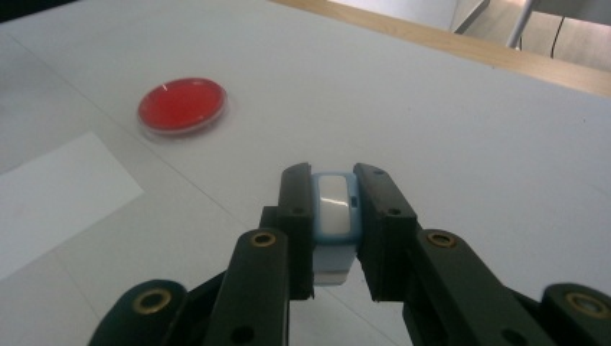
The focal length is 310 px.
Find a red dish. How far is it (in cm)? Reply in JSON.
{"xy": [180, 105], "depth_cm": 28.0}
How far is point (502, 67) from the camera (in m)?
0.359
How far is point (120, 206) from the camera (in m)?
0.222
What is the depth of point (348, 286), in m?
0.178
